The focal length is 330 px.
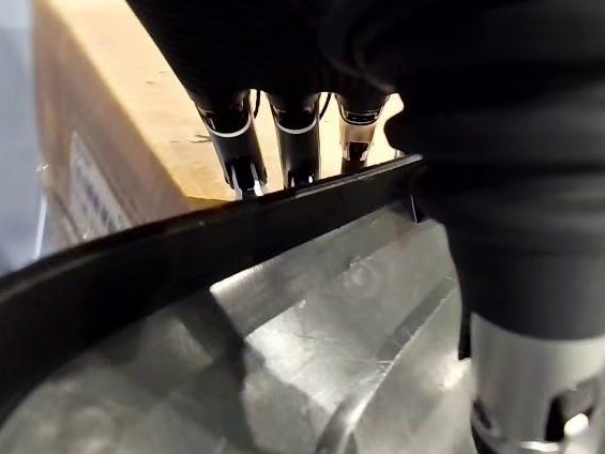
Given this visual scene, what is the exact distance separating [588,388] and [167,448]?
0.099 metres

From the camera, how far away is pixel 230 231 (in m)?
0.107

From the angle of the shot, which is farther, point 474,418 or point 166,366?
point 166,366

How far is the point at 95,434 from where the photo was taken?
0.275 ft

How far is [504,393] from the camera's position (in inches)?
2.54

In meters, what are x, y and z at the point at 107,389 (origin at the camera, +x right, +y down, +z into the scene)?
(-0.053, 0.044, 0.091)

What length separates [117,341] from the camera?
99 millimetres

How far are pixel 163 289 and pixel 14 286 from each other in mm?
33

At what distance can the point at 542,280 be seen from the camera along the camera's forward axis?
0.051 m

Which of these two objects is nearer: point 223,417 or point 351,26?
point 351,26

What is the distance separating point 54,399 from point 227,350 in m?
0.045

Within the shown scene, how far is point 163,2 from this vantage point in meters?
0.070

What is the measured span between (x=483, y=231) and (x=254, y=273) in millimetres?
86

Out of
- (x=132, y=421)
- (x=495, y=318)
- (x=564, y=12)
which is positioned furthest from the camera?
(x=132, y=421)

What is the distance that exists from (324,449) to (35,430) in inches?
3.02

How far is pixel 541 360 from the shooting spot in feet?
0.188

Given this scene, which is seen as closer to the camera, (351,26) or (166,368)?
(351,26)

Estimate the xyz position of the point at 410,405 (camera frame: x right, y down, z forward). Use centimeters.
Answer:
(4.1, 6.8, 12.0)

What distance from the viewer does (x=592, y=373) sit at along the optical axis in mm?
58

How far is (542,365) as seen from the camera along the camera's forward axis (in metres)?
0.058

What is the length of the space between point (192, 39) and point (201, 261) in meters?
0.058

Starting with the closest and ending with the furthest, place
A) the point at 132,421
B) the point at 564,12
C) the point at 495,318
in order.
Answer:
the point at 564,12 → the point at 495,318 → the point at 132,421

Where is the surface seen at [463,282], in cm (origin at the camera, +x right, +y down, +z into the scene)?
(3.2, 1.1, 6.4)
